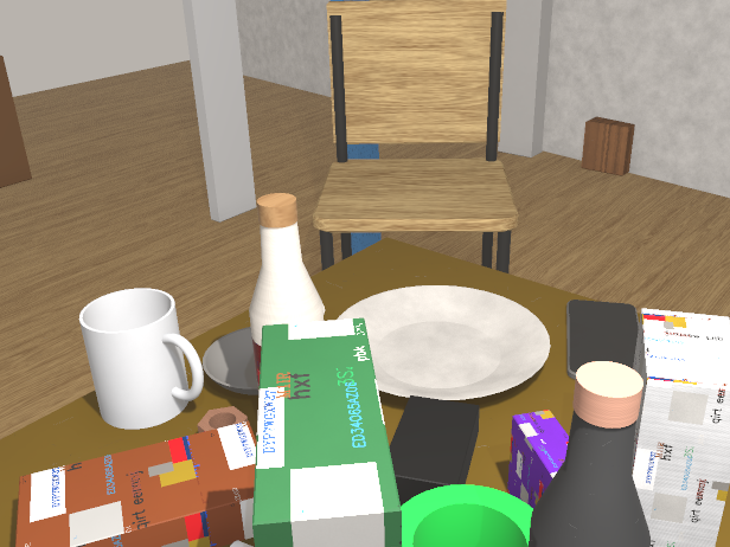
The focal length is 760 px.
Depth-wise, which is further back, point (526, 545) or the plate at (450, 341)?

plate at (450, 341)

Report the depth value at the box at (433, 445). (in cm) Number only.

61.9

Along the viewing direction, how far away is the phone at (600, 333), in cm? Number only.

81.3

